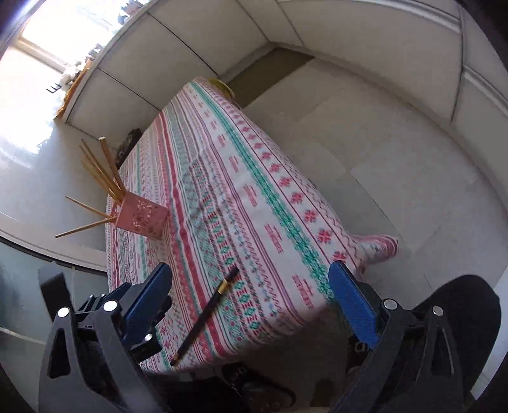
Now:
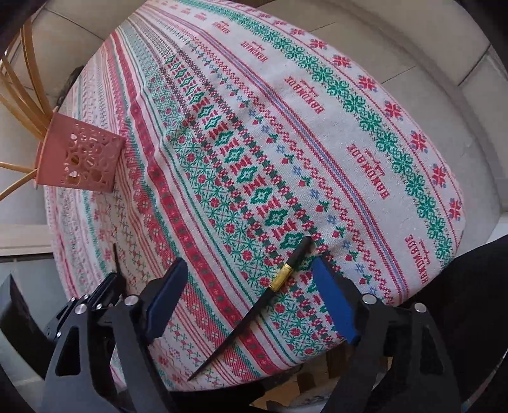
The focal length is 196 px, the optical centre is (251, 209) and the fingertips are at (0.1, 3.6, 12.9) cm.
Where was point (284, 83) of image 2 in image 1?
[242, 189]
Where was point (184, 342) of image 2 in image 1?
[182, 329]
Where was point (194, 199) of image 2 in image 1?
[199, 249]
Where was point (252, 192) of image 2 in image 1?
[222, 247]
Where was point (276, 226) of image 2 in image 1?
[229, 265]
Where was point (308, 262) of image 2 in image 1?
[240, 284]
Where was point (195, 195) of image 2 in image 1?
[199, 247]
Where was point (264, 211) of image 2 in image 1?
[224, 257]
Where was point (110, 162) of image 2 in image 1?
[159, 223]
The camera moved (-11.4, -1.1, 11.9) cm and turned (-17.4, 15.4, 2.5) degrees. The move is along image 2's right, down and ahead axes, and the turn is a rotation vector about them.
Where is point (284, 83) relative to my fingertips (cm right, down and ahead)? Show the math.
Same point in image 1: (242, 189)
Lens distortion: noticeable, but triangulation still works here
Without the rotation = (242, 189) rotated by (17.4, -15.4, -2.5) degrees = (181, 123)
Disparity in x = 181 - 284 = -103 px
Pixels from centre = 181 - 251 = -70 px
Depth = (focal length * move right - pixels from centre * move ahead) / disparity = (196 * (-11.4) - (-70) * 11.9) / (-103) = (-2234.4 - (-833)) / (-103) = -1401.4 / (-103) = 13.6 cm
Right of the camera ≈ 2.7 cm
Down from the camera ≈ -10.4 cm
Offset = (right, down, depth) - fingertips = (2.7, -10.4, 13.6) - (0.1, 3.6, 12.9) = (2.6, -14.0, 0.7) cm
Is that point where the fingertips would close? no
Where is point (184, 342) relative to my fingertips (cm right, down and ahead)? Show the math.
Same point in image 1: (182, 329)
Lens distortion: too large to triangulate
Estimated depth ≈ 15.1 cm
Right of the camera ≈ -6.5 cm
Down from the camera ≈ 13.0 cm
Offset = (right, down, depth) - fingertips = (-6.5, 13.0, 15.1) - (0.1, 3.6, 12.9) = (-6.6, 9.4, 2.2) cm
Is that point where the fingertips would close? no
